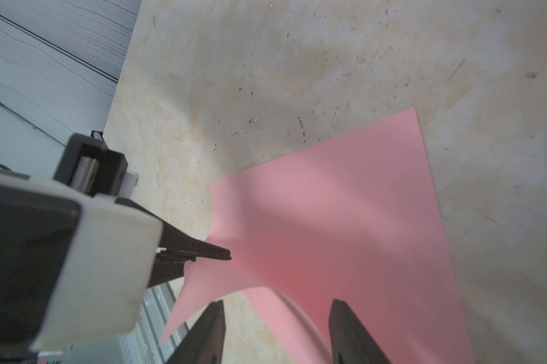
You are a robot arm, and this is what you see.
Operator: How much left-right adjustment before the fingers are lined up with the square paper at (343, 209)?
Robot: 40 millimetres to the right, approximately.
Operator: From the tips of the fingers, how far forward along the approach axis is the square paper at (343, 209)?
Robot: About 57 millimetres along the axis.
